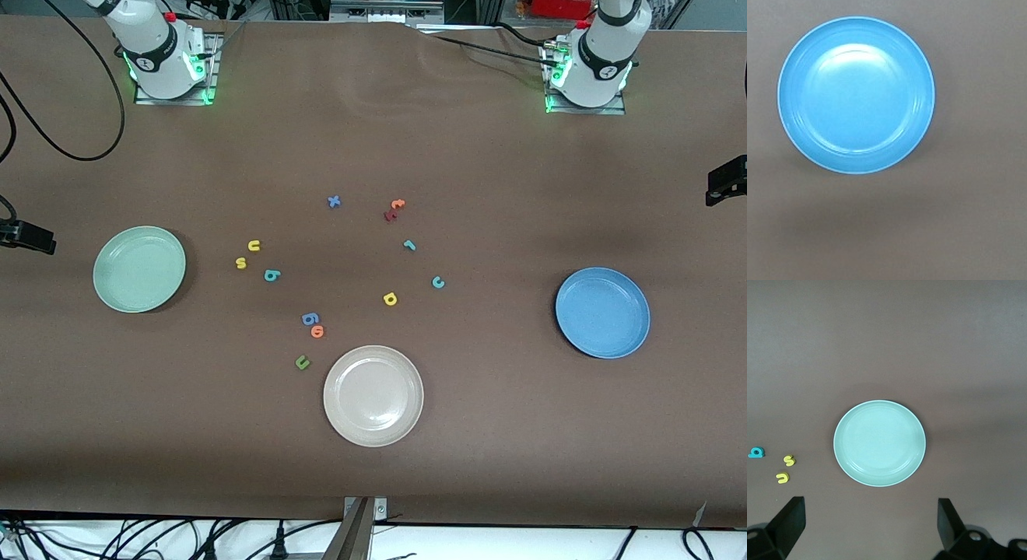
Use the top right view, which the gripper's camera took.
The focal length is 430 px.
1. How far into the scene is the empty blue plate at pixel [857, 96], counting from the camera?
a) 1.130 m
b) 0.552 m
b) 0.552 m
2. Any idea how wide the empty blue plate at pixel [857, 96] is?
a) 0.200 m
b) 0.137 m
a) 0.200 m
